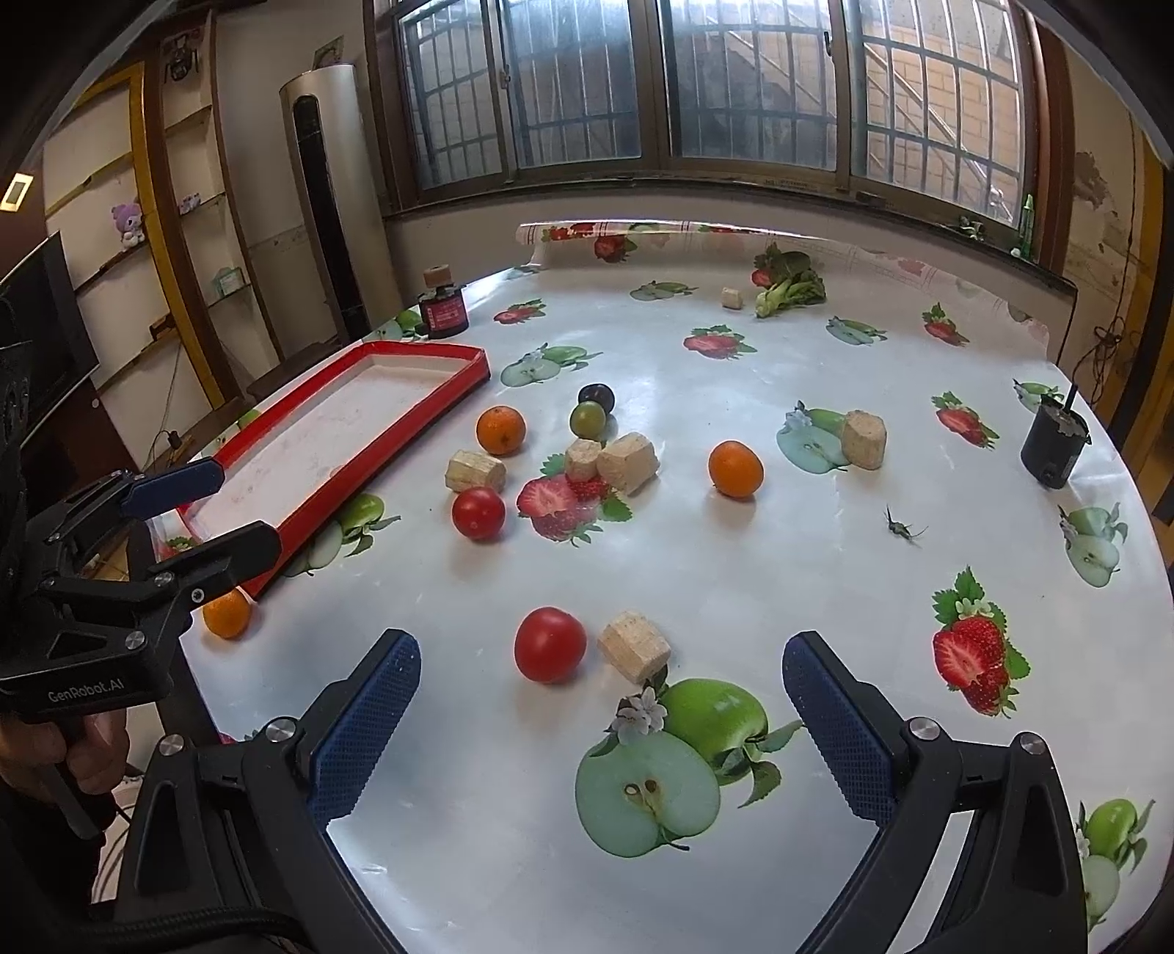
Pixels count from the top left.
viewer distance to the green fruit located at 715,717: 17.7 cm
the beige block located at 629,641 width (real): 2.9 cm
camera depth of the red tomato located at 552,641: 18.5 cm
the red tomato located at 552,641 physical width: 3.0 cm
